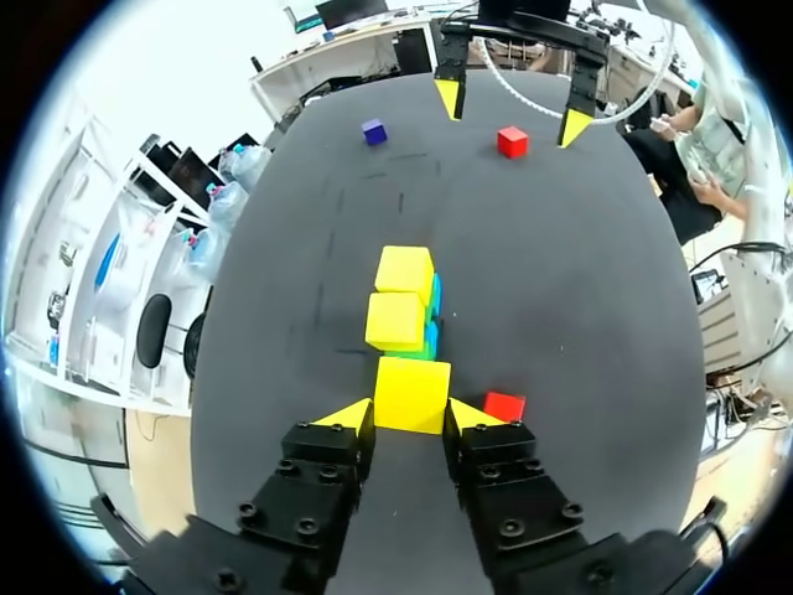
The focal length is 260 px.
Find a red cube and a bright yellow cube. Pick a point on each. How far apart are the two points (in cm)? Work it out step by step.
Red cube: pixel (513, 141), depth ≈ 26.4 cm
Bright yellow cube: pixel (394, 316), depth ≈ 15.3 cm
Difference in the image plane ≈ 25.4 cm
Depth difference = 26.4 - 15.3 = 11.1 cm
Straight-line distance = √(difference in the image plane² + depth difference²) = √(25.4² + 11.1²) = 27.7 cm
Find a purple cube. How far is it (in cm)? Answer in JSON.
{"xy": [373, 129], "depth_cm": 33.2}
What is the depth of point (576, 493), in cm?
15.0
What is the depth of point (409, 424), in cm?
9.8
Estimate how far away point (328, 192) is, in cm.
33.5
